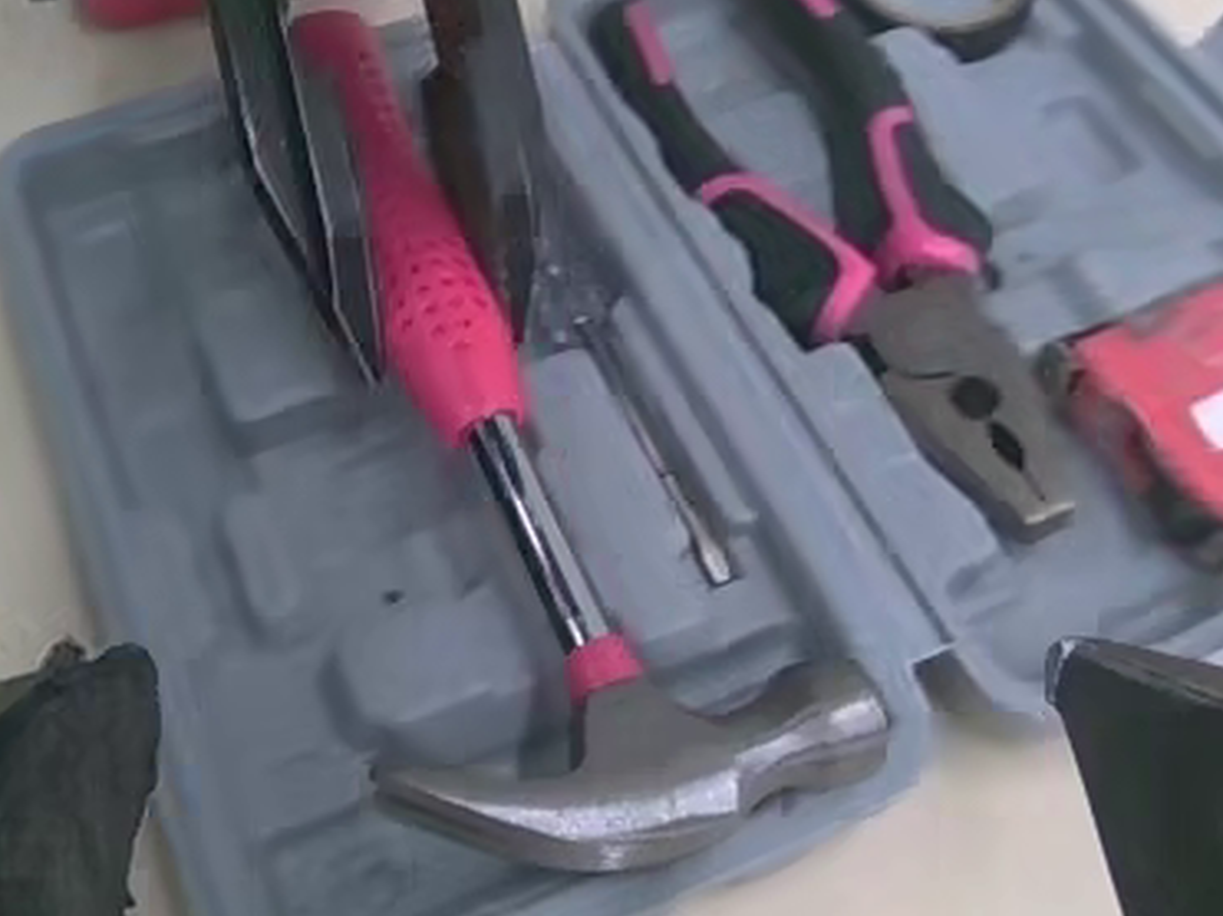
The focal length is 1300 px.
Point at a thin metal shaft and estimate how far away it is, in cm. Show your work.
Position in the image: (571, 604)
Edge pixels: (487, 424), (587, 639)
Span in the image = √((587 - 487)² + (639 - 424)²) = 237 px
True span ≈ 4.2 cm
Distance = focal length × true span / span in the image = 1300 × 4.2 / 237 = 23.0 cm
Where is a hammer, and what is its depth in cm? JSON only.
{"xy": [660, 785], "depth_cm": 19.7}
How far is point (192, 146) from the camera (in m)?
0.275
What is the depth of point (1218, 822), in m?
0.078
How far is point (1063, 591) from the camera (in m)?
0.225
